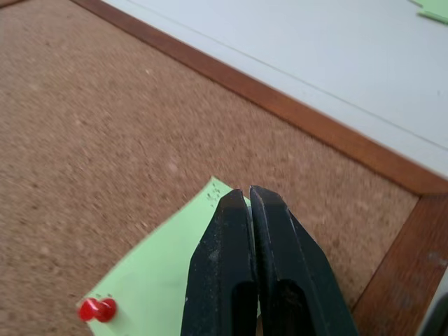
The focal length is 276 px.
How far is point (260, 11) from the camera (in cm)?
25.9
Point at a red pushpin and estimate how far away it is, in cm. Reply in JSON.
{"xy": [97, 309], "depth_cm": 9.4}
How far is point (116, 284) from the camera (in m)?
0.10
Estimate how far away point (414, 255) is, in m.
0.10
